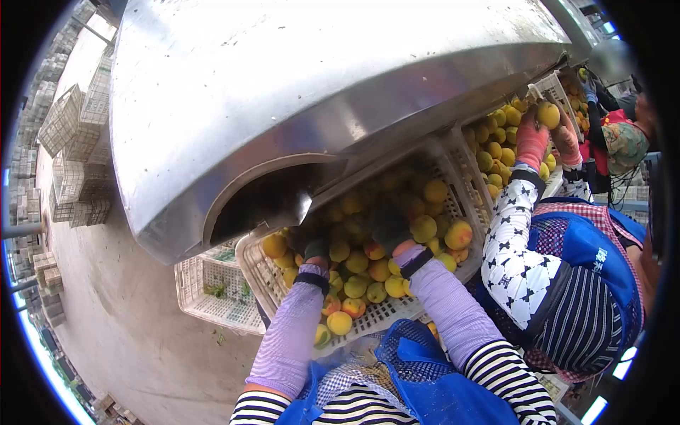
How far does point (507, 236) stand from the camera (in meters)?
0.27

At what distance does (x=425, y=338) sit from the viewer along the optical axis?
0.38 m

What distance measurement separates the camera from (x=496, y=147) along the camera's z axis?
0.60 metres

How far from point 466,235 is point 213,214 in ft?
1.63

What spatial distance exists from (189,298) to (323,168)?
1.17 meters

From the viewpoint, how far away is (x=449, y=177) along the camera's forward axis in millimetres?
467

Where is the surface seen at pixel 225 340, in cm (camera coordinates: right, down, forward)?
(-96.1, 114.0, 147.0)

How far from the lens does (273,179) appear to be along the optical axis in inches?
12.98

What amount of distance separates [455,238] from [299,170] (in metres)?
0.38

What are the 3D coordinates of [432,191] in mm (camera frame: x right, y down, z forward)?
(242, -47, 497)

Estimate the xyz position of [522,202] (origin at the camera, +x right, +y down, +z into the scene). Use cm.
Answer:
(32.4, -1.5, 27.1)

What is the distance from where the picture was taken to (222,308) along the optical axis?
3.386ft

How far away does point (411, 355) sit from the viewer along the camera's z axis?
0.968 feet

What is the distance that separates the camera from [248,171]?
0.439 feet

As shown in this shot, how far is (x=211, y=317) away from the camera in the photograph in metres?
0.92

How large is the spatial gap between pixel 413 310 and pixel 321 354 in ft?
0.84

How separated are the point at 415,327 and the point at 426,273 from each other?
15.7 centimetres

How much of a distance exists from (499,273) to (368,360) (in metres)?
0.26
